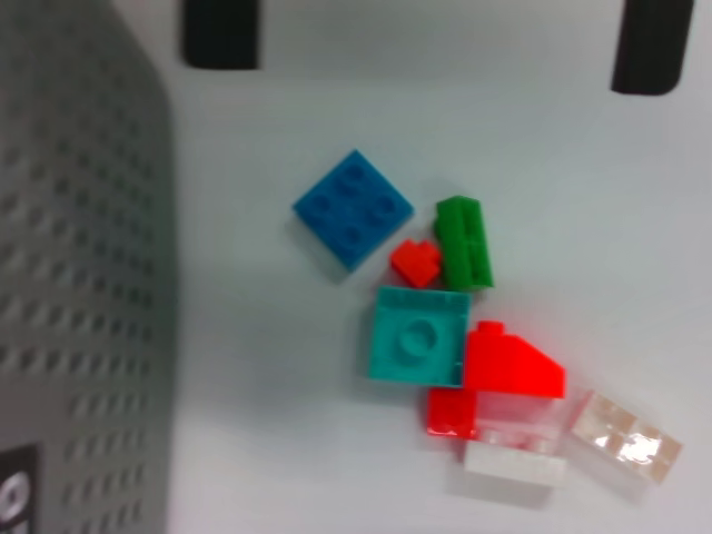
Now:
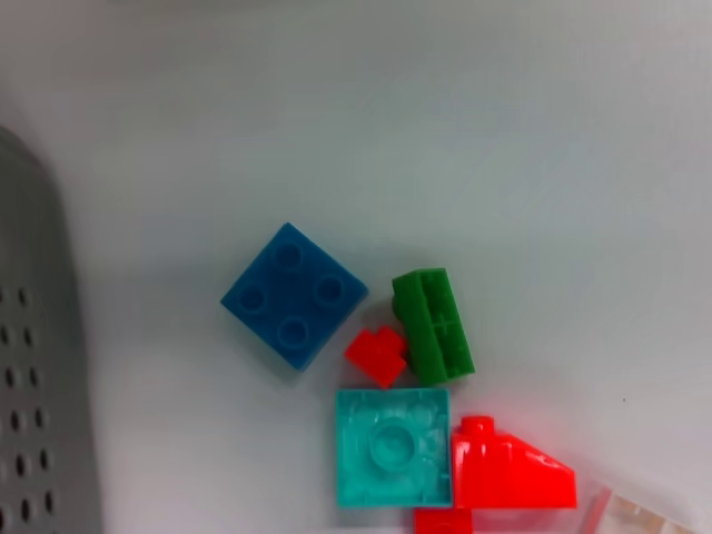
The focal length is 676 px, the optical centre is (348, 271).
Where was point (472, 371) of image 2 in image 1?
[492, 285]
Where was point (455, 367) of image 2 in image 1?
[479, 279]
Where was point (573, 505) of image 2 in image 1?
[561, 396]
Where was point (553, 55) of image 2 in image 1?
[594, 34]
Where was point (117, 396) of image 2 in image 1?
[198, 274]
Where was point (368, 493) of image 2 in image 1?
[395, 371]
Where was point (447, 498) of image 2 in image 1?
[458, 381]
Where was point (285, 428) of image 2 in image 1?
[332, 316]
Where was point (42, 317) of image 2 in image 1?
[155, 193]
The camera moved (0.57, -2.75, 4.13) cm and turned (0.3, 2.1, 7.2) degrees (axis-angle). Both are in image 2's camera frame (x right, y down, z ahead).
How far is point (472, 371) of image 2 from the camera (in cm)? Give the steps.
In image 1: (492, 285)
Lens distortion: small
Without the rotation = (492, 285) rotated by (-0.3, -2.1, -7.2) degrees = (467, 272)
Parallax in y = 272 - 371 = -99 px
Pixels from centre = 272 - 271 = 1 px
Depth = (focal length × move down - pixels from centre × move ahead) / parallax = (676 × (-2.75) - 1 × 4.13) / (-99) = (-1859 - 4.13) / (-99) = -1863.13 / (-99) = 18.8 cm
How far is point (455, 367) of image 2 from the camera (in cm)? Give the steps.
In image 1: (479, 279)
Lens distortion: small
Without the rotation = (479, 279) rotated by (-0.3, -2.1, -7.2) degrees = (454, 268)
Parallax in y = 268 - 367 = -99 px
Pixels from centre = 268 - 271 = -3 px
Depth = (focal length × move down - pixels from centre × move ahead) / parallax = (676 × (-2.75) - (-3) × 4.13) / (-99) = (-1859 - (-12.39)) / (-99) = -1846.61 / (-99) = 18.7 cm
